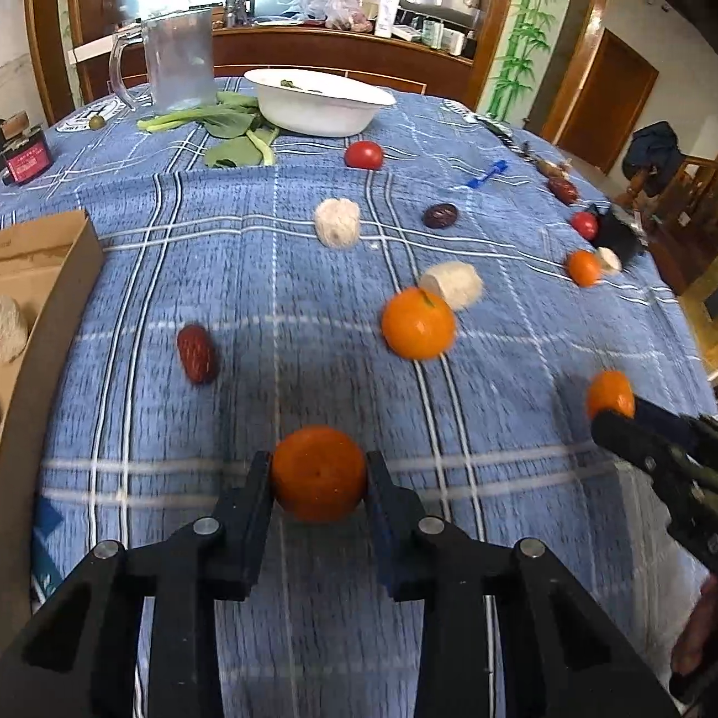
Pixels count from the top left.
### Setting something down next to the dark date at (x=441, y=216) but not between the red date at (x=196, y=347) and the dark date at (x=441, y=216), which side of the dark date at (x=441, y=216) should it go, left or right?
right

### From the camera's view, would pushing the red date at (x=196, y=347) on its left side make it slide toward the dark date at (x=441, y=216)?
yes

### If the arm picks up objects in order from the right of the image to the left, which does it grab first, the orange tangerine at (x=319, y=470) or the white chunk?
the white chunk

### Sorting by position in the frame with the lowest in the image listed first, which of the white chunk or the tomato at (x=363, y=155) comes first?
the white chunk

